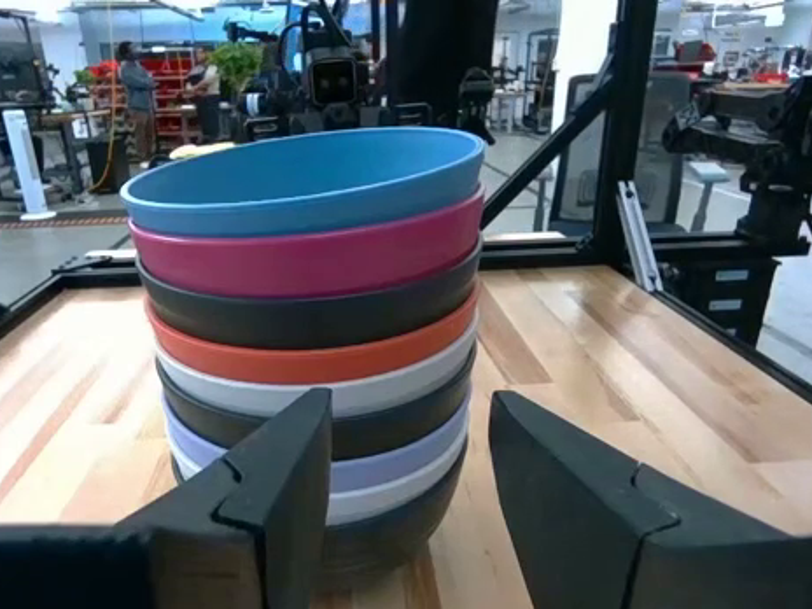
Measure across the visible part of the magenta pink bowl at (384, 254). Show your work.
Real size ≈ 12.1 cm
Edges: (146, 266), (479, 233)
Size in the image = √((479 - 146)² + (266 - 233)²) = 335 px
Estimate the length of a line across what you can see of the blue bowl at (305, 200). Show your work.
Real size ≈ 12.7 cm
Edges: (126, 206), (480, 162)
Size in the image = √((480 - 126)² + (206 - 162)²) = 357 px
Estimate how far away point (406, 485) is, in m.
0.227
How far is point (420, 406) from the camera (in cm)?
21.4
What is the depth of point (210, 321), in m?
0.192
